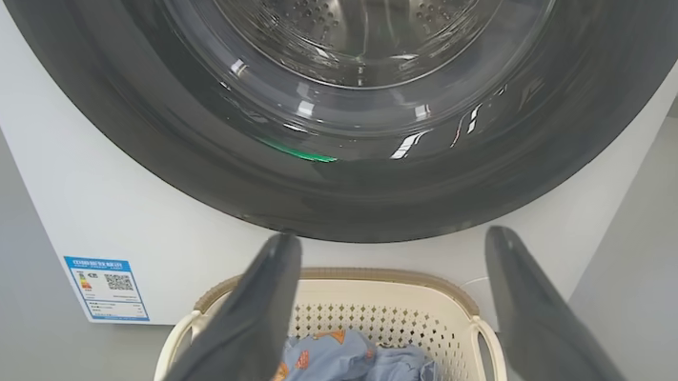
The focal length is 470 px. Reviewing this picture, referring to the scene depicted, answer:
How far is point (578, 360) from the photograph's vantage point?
6.8 cm

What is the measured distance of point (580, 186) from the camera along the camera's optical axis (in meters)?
0.438

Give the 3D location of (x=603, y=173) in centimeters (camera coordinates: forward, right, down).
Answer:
(42.7, 25.5, -1.5)

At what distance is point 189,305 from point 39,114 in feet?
0.862

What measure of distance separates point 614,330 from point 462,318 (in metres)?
0.296

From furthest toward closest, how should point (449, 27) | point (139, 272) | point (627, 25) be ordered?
point (139, 272) → point (449, 27) → point (627, 25)

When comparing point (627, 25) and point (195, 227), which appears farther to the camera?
point (195, 227)

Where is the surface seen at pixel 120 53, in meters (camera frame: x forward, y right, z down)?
(0.357, -0.157, -0.100)

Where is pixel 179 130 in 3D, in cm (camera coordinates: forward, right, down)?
(39.0, -12.5, -4.8)

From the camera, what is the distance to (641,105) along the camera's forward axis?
31.9 centimetres

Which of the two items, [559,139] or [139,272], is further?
[139,272]

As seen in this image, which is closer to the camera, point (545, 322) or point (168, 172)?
point (545, 322)

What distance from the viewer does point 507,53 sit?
1.200 feet

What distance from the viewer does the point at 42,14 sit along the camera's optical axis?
334 millimetres

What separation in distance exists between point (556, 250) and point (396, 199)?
0.706 ft

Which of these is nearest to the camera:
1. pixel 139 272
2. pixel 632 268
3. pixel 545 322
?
pixel 545 322

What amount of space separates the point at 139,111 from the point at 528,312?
14.27 inches

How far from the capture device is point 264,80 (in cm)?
41.4

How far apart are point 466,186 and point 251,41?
220 mm

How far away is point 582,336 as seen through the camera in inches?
2.78

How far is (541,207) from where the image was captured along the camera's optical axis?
45.7 centimetres

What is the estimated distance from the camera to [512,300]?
8.4 cm

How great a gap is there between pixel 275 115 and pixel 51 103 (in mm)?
182
